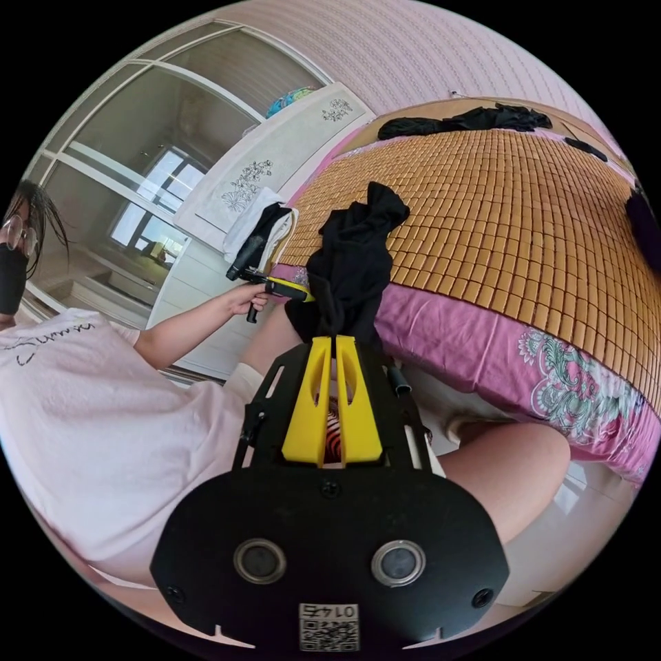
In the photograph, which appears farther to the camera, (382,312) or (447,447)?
(447,447)

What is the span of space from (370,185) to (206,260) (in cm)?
111.8

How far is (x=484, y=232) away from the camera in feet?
0.886

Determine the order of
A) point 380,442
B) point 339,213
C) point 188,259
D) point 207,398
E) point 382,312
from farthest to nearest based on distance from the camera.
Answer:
point 188,259
point 339,213
point 382,312
point 207,398
point 380,442

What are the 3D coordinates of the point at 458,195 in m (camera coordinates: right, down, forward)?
(0.313, -0.343, 0.331)

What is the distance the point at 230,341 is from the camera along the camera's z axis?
138.2 cm

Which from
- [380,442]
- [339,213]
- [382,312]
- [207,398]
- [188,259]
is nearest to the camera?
[380,442]

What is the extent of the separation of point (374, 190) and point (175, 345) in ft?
2.004

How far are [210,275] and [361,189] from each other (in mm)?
1063

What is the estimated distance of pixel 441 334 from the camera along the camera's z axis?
0.281m

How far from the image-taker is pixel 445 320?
279 millimetres

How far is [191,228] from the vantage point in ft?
2.731

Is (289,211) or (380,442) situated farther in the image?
(289,211)

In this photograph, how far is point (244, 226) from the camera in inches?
25.07

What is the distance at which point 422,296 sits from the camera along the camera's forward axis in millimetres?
318

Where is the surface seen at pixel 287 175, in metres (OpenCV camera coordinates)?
(-0.281, -1.054, 0.988)

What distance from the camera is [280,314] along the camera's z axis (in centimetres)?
46.6

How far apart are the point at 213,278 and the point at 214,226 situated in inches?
14.14

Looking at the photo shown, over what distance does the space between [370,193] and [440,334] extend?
15.96 inches

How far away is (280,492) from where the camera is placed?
0.042 metres

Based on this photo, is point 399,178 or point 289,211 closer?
point 399,178

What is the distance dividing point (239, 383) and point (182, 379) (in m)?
1.223

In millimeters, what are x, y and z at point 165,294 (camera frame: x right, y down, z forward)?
(-1067, -273, 958)
